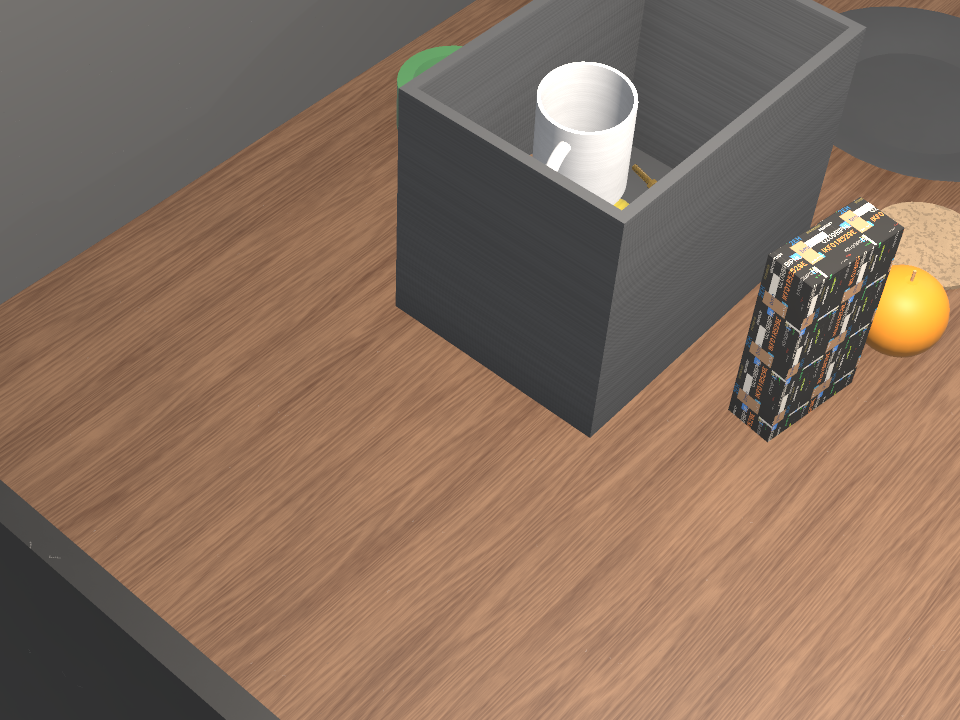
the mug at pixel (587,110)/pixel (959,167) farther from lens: Pixel (959,167).
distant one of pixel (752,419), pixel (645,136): Pixel (645,136).
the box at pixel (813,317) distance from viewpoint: 1.1 metres.
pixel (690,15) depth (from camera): 1.3 metres.
